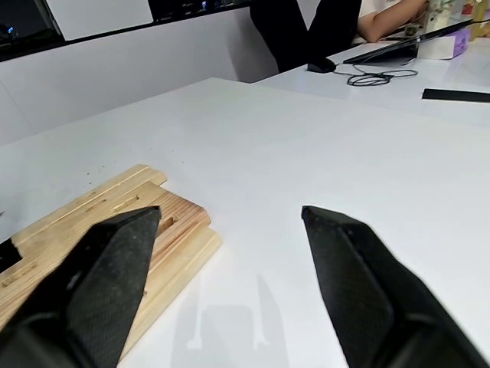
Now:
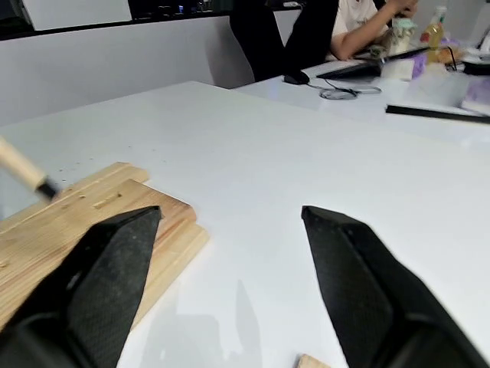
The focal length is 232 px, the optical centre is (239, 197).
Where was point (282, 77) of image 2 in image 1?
[305, 66]
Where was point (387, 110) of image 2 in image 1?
[424, 94]
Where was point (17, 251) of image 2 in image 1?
[43, 254]
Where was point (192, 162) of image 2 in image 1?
[209, 161]
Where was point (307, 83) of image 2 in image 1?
[333, 70]
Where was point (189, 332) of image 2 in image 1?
[199, 340]
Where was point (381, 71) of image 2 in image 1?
[417, 51]
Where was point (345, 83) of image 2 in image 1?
[376, 67]
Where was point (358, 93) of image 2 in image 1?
[391, 77]
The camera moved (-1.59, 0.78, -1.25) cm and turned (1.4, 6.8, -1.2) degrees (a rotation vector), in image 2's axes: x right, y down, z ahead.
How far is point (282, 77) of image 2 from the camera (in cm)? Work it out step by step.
Same point in image 1: (305, 66)
Lens distortion: small
Corrected for the turn = (305, 66) rotated by (-1.4, -6.8, 1.2) degrees = (278, 78)
Shift in x = 278 - 282 = -4 px, too small to triangulate
Depth ≈ 87.3 cm
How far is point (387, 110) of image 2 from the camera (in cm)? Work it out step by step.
Same point in image 1: (424, 94)
Lens distortion: small
Corrected for the turn = (424, 94) rotated by (-1.4, -6.8, 1.2) degrees = (383, 112)
Shift in x = 383 - 387 = -4 px, too small to triangulate
Depth ≈ 54.6 cm
